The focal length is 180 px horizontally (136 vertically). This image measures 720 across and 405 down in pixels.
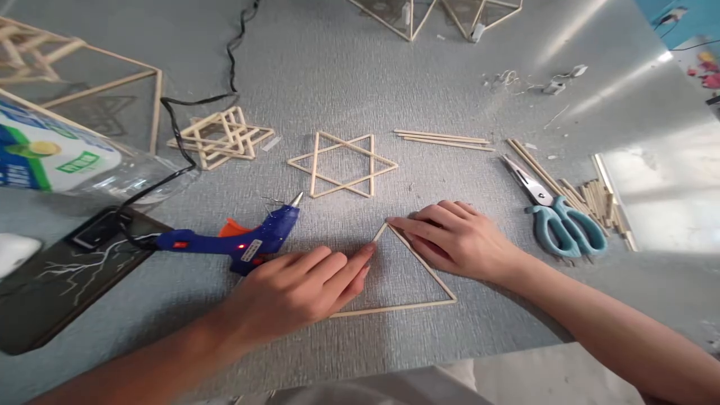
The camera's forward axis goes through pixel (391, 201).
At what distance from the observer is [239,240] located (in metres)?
0.195

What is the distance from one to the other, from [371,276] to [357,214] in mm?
98

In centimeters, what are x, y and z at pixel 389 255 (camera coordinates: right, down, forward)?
(-0.3, 8.7, 22.4)

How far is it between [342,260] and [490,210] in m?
0.209

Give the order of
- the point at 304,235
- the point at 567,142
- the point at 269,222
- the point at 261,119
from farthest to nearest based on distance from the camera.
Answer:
the point at 567,142, the point at 261,119, the point at 304,235, the point at 269,222

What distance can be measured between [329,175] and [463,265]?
8.47 inches

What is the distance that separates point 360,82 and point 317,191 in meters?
0.249

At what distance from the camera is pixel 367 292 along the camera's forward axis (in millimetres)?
210

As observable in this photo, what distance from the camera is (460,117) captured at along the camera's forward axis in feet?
0.971

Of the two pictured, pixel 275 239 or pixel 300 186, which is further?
pixel 300 186

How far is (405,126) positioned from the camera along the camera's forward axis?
0.281 meters

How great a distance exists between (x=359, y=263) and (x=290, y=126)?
0.265 metres

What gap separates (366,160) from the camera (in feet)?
0.849

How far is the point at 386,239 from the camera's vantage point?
228 mm

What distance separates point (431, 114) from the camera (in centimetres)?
29.3

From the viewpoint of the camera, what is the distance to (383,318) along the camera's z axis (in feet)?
0.670

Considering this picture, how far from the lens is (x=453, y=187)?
0.259m

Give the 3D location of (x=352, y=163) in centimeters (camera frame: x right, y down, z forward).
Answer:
(-5.5, -7.1, 25.5)

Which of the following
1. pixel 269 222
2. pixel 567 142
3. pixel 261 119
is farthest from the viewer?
pixel 567 142

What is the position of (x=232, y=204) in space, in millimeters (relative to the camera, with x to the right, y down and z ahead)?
(-198, 6, 227)

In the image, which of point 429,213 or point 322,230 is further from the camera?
point 322,230

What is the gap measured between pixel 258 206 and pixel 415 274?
222 mm

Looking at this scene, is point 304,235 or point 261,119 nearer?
point 304,235
